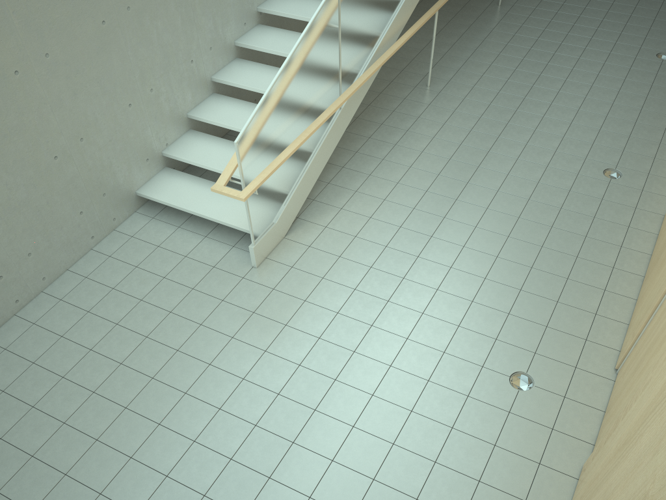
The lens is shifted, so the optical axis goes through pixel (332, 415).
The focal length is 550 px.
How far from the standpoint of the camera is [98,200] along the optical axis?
512 centimetres

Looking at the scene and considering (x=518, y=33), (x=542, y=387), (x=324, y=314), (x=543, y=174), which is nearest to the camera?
(x=542, y=387)

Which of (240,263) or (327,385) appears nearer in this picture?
(327,385)

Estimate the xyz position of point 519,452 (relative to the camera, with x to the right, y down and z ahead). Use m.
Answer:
(1.32, 0.26, 3.90)

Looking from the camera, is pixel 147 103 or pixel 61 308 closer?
pixel 61 308

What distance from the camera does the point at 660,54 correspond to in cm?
721

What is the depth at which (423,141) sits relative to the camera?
6175mm

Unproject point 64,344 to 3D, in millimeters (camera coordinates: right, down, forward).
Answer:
(-2229, -593, 4590)

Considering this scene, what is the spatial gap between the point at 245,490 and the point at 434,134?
477cm

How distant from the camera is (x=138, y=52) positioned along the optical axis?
490cm

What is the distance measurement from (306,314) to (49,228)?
2.35 meters

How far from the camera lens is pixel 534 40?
751cm

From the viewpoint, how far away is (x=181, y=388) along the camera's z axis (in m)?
4.30

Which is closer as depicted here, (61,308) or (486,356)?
(486,356)

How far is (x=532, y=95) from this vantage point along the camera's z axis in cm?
669

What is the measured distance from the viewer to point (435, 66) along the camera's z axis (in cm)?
717

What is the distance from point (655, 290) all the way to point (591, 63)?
16.0ft

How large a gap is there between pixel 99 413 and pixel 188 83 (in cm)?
361

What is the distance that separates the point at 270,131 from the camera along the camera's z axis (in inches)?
176

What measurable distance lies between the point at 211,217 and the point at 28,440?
2.59 metres

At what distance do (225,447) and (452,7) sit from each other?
26.1ft

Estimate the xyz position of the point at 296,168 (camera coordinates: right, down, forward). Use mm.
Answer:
(-336, -2250, 5046)

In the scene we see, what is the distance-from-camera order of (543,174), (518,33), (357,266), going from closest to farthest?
(357,266)
(543,174)
(518,33)
